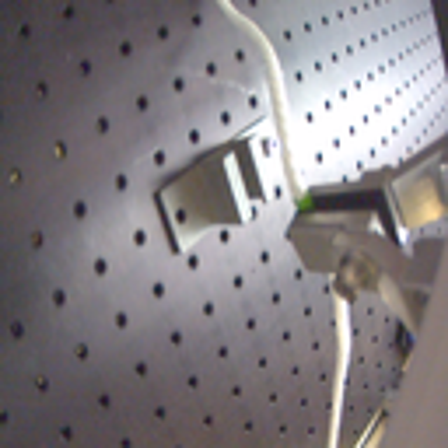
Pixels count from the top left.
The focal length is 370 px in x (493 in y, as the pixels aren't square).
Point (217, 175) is 2.0 cm above the tabletop.
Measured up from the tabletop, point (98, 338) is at 0.0 cm.
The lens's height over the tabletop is 18.6 cm.
